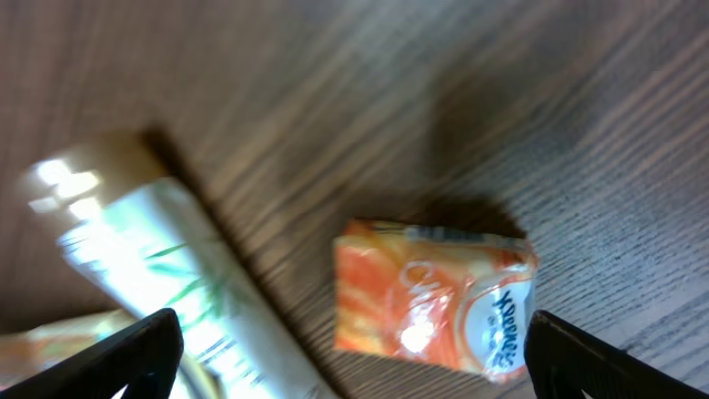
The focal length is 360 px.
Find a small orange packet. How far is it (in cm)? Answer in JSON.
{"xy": [432, 299], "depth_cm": 13.1}
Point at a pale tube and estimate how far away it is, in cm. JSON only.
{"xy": [188, 277], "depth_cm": 14.6}
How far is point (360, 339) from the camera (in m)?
0.14
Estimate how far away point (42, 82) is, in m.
0.18
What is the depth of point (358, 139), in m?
0.15
